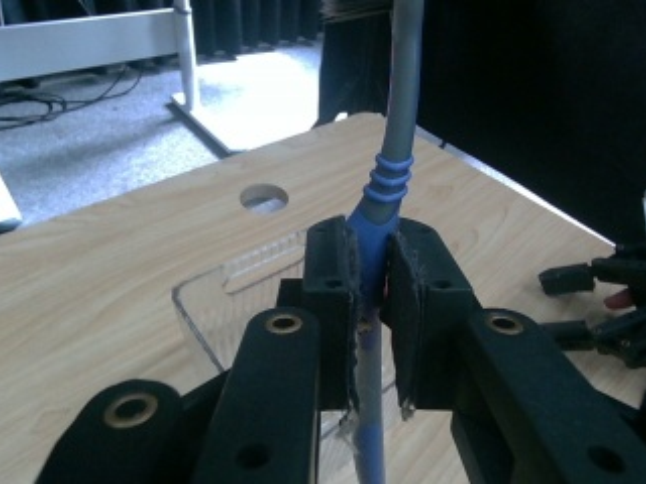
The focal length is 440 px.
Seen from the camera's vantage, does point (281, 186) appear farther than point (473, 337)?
Yes

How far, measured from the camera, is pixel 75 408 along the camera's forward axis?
0.882 feet

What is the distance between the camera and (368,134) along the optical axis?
1.871ft

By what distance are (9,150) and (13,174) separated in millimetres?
148

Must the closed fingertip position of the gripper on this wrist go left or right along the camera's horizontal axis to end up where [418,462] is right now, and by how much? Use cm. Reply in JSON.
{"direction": "right", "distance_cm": 4.8}

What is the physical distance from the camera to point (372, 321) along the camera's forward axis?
0.108 m

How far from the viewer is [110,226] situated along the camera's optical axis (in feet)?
1.285

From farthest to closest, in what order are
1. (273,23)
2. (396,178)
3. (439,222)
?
(273,23) → (439,222) → (396,178)

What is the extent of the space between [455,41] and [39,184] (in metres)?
1.327

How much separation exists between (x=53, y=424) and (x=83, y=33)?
141.9 centimetres

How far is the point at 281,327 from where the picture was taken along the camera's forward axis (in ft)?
0.248

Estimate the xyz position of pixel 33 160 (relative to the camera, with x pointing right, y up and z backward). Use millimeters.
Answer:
(-929, 262, -1394)

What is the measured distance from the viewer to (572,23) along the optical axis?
1.070 metres

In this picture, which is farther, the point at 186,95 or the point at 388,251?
the point at 186,95

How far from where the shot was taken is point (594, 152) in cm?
114.1

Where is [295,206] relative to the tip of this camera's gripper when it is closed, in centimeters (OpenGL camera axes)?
(-3.9, 4.2, -32.8)

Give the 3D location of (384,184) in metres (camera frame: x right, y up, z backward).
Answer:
(0.013, 0.012, -0.094)

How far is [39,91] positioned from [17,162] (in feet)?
1.693

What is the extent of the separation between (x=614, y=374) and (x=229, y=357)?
29.0cm

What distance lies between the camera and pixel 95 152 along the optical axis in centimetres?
146.2

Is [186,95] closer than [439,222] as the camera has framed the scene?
No

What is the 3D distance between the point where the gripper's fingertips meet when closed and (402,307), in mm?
26

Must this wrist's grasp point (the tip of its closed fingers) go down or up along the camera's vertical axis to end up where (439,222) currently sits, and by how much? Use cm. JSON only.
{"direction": "up", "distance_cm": 2.6}

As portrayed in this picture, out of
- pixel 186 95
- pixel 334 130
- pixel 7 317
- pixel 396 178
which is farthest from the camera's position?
pixel 186 95

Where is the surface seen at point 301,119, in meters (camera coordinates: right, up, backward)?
(-0.087, 0.501, -1.793)

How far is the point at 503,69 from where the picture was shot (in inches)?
48.61

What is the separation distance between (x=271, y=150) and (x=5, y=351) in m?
0.327
